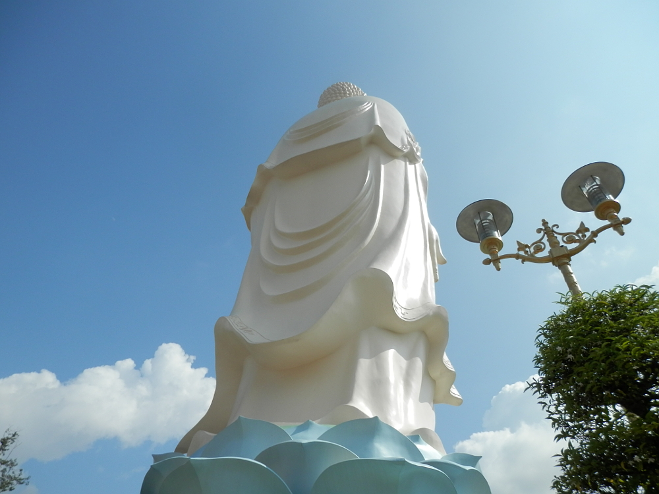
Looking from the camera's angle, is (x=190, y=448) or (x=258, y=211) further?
(x=258, y=211)

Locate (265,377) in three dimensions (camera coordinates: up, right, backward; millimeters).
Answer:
(-862, -421, -3543)

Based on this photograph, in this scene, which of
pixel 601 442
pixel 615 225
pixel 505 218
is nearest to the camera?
pixel 601 442

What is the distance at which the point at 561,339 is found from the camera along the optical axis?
3537 millimetres

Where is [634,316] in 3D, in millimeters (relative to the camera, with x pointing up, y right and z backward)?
(-433, 1897, -3328)

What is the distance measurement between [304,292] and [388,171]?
153 centimetres

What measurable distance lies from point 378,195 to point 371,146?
75 centimetres

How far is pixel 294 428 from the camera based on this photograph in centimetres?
254

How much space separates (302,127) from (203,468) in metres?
3.96

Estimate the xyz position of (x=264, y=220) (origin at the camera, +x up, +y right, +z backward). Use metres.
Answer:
(0.23, -0.58, -4.80)

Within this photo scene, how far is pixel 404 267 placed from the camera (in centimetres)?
397

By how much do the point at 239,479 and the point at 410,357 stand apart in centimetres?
172

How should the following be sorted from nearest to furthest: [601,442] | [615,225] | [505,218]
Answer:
[601,442] → [615,225] → [505,218]

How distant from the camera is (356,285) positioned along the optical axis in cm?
338

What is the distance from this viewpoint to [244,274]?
4488mm

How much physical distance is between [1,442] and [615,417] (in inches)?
190

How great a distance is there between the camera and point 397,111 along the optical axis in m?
5.66

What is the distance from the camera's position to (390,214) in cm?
432

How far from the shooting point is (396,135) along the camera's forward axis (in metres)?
5.10

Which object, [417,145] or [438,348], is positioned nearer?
[438,348]

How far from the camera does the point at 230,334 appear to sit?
3.59 metres

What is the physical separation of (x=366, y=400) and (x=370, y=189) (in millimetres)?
1959

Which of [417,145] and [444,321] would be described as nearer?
[444,321]
